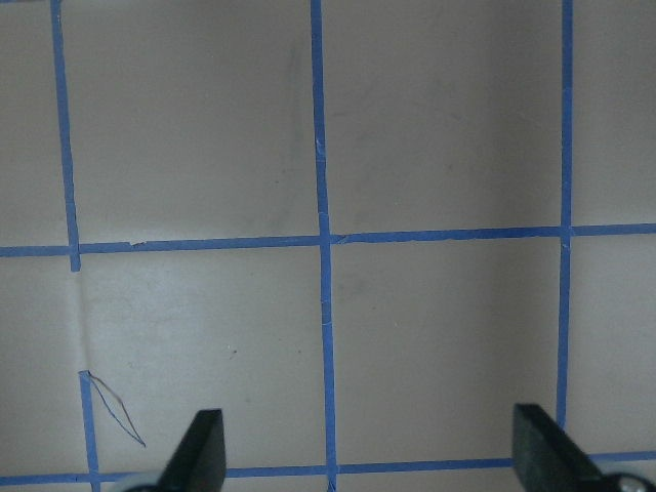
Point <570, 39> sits 17.8 inches from the camera.
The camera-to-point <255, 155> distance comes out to 18.1 inches.
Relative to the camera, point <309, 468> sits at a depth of 19.5 inches.
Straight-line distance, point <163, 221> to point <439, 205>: 10.6 inches.
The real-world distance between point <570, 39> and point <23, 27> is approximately 20.4 inches.
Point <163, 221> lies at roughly 18.3 inches from the camera.
